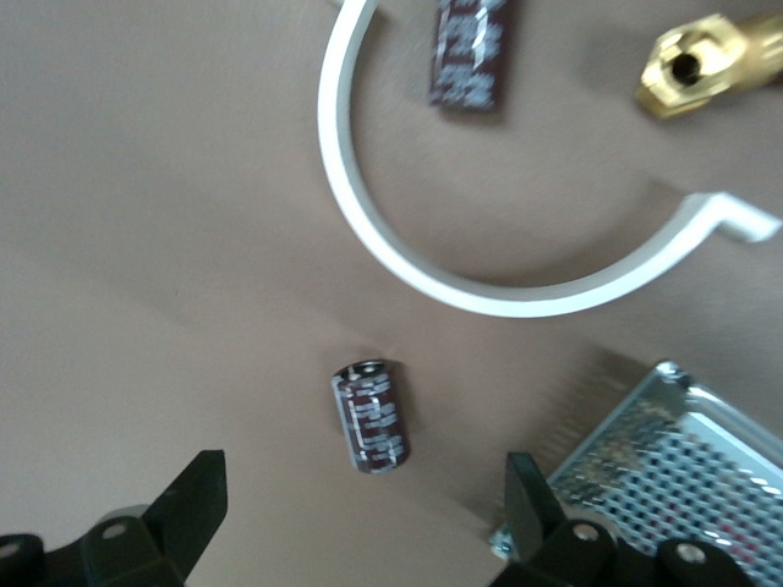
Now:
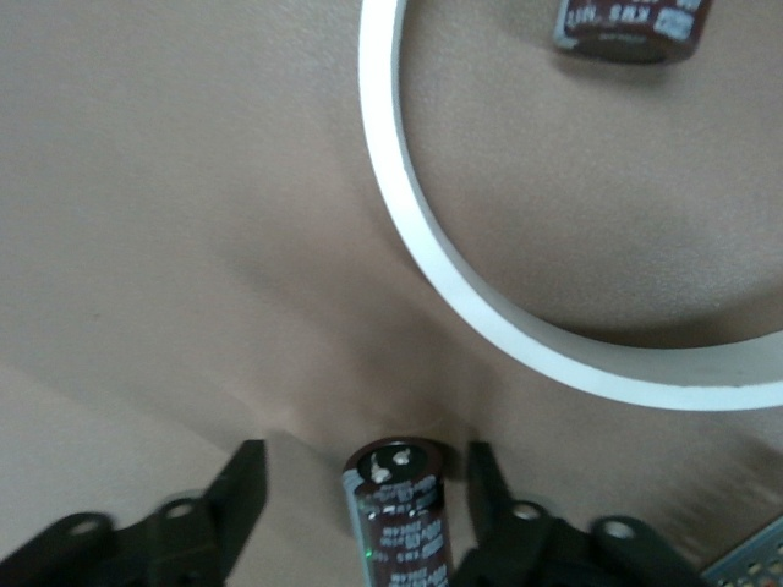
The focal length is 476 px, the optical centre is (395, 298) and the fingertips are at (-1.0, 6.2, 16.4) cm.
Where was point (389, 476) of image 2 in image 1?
[360, 377]
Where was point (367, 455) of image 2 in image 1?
[348, 368]
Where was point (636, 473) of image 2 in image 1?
[528, 375]
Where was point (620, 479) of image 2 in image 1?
[519, 380]
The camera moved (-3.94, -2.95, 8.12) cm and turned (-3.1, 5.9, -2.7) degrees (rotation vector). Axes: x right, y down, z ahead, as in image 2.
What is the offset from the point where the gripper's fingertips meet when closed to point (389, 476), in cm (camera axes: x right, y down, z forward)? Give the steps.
Same point in image 1: (360, 377)
Lens distortion: small
Without the rotation = (360, 377) rotated by (3.1, -5.9, 2.7) degrees = (307, 349)
Parallax in y = 349 - 476 = -127 px
Pixels from centre = 349 - 298 = 51 px
Depth = (focal length * move down - pixels from centre * move ahead) / parallax = (476 * (-2.95) - 51 * 8.12) / (-127) = (-1404.2 - 414.12) / (-127) = -1818.32 / (-127) = 14.3 cm
Right of the camera = (x - centre x) * depth / focal length = (389 - 395) * 14.3 / 476 = -0.2 cm
Down from the camera = (y - centre y) * depth / focal length = (476 - 298) * 14.3 / 476 = 5.3 cm
From the fingertips = (right, down, depth) - fingertips = (-0.2, 5.3, 14.3) - (-1.0, 6.2, 16.4) = (0.8, -0.9, -2.1) cm
If I closed now, would that point be between the fingertips? maybe
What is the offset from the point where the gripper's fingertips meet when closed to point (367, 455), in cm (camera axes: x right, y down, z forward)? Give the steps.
Same point in image 1: (348, 368)
Lens distortion: small
Without the rotation = (348, 368) rotated by (3.1, -5.9, 2.7) degrees = (296, 339)
Parallax in y = 339 - 455 = -116 px
Pixels from centre = 339 - 298 = 41 px
Depth = (focal length * move down - pixels from centre * move ahead) / parallax = (476 * (-2.95) - 41 * 8.12) / (-116) = (-1404.2 - 332.92) / (-116) = -1737.12 / (-116) = 15.0 cm
Right of the camera = (x - centre x) * depth / focal length = (367 - 395) * 15.0 / 476 = -0.9 cm
Down from the camera = (y - centre y) * depth / focal length = (455 - 298) * 15.0 / 476 = 4.9 cm
From the fingertips = (right, down, depth) - fingertips = (-0.9, 4.9, 15.0) - (-1.0, 6.2, 16.4) = (0.1, -1.3, -1.4) cm
If I closed now, would that point be between the fingertips? maybe
